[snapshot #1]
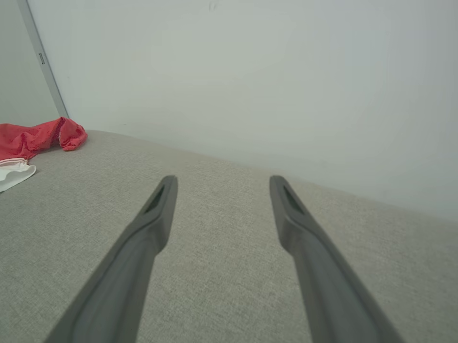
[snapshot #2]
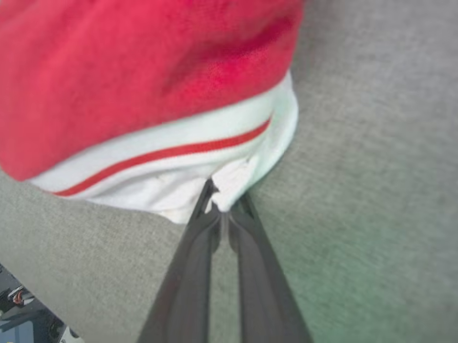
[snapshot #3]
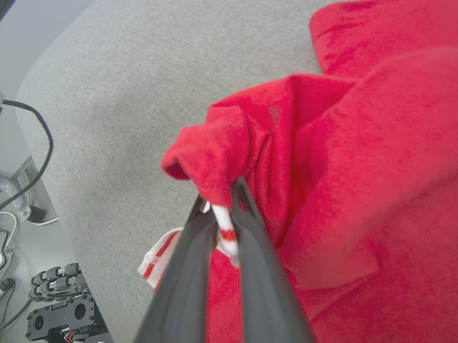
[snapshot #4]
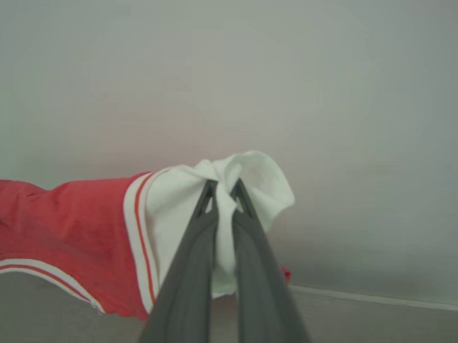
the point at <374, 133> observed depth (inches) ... 11.1
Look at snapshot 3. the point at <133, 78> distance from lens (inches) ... 9.9
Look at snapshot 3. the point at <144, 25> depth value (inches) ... 11.4
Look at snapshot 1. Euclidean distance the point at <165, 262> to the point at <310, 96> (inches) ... 16.2
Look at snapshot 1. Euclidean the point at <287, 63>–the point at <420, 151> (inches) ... 11.8
